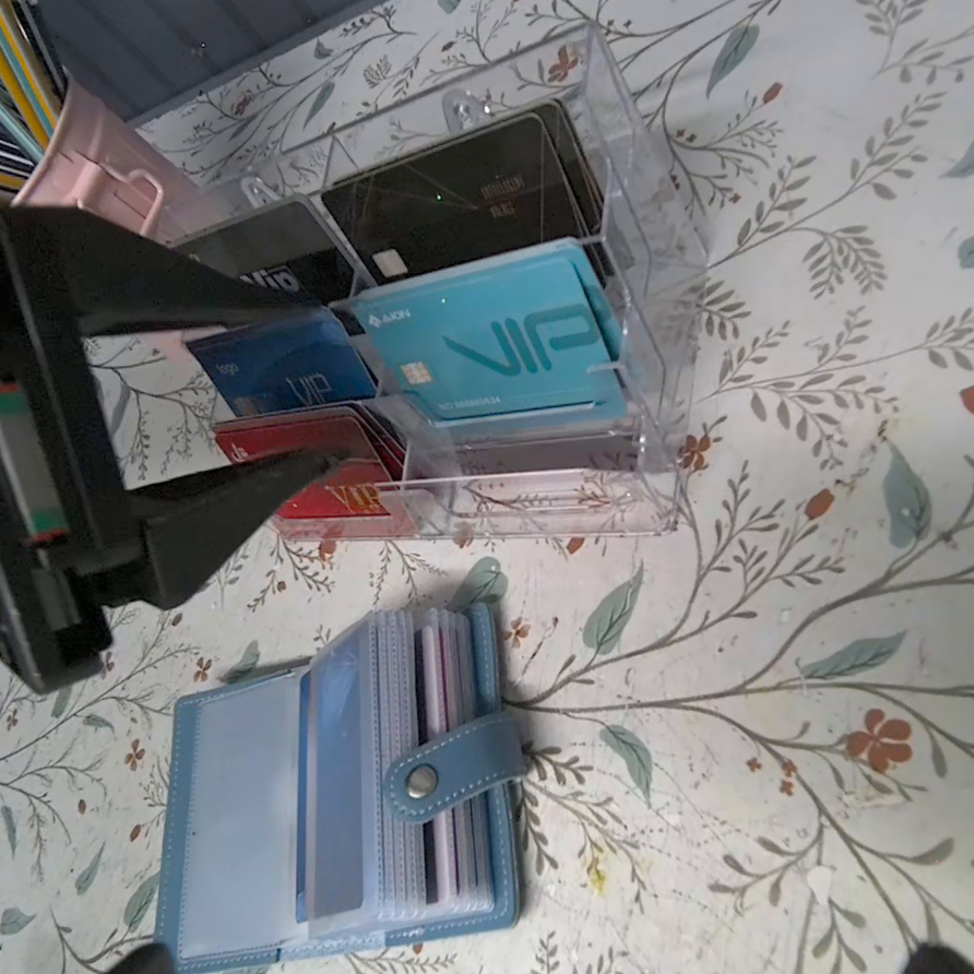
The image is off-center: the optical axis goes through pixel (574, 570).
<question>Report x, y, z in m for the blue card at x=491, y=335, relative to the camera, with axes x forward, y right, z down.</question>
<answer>(0.238, -0.017, -0.070)</answer>
